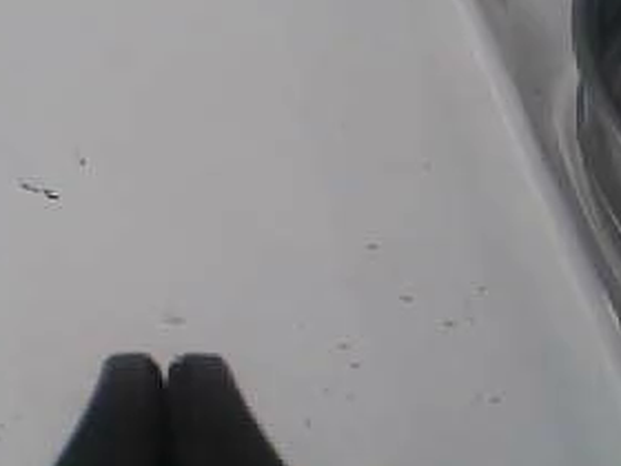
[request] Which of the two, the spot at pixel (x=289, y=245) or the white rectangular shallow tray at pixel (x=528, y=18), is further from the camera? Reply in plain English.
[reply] The white rectangular shallow tray at pixel (x=528, y=18) is deeper.
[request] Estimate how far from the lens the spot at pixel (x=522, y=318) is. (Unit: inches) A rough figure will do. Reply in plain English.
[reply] It's 11 in away.
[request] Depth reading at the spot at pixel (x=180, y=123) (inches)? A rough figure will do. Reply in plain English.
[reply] Somewhere near 13 in.
